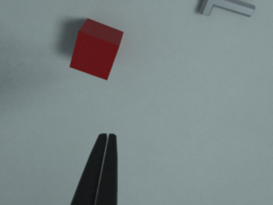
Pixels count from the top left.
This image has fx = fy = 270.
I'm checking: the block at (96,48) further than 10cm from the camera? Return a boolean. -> True
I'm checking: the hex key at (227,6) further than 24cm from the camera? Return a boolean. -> False
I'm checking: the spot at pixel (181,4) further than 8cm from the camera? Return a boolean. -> True
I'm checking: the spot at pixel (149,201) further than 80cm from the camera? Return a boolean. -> False
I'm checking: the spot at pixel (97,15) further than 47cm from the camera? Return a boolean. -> False
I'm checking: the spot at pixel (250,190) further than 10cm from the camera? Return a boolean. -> True
